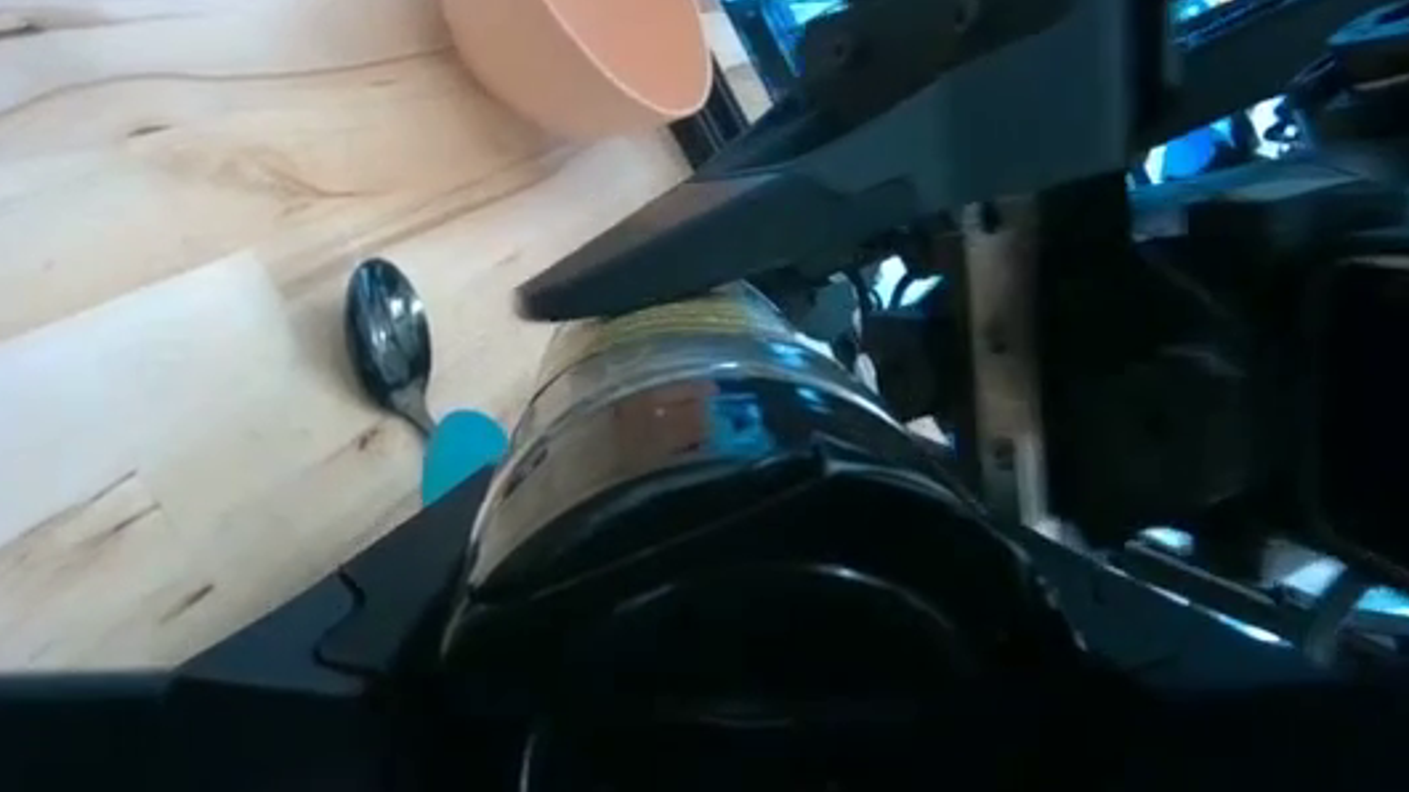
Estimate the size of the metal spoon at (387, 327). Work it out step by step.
Physical size ≈ 5.1 cm
Endpoints: (383, 261), (392, 409)
Size in pixels = √((392 - 383)² + (409 - 261)²) = 148 px
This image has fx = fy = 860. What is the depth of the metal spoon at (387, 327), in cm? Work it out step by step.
Distance from the camera = focal length · physical size / size in pixels = 860 · 5.1 / 148 = 29.6 cm
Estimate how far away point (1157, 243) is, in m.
0.129
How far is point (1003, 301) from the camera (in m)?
0.139
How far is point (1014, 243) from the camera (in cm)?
13.7
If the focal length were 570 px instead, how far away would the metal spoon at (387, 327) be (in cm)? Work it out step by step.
Distance from the camera = focal length · physical size / size in pixels = 570 · 5.1 / 148 = 19.6 cm
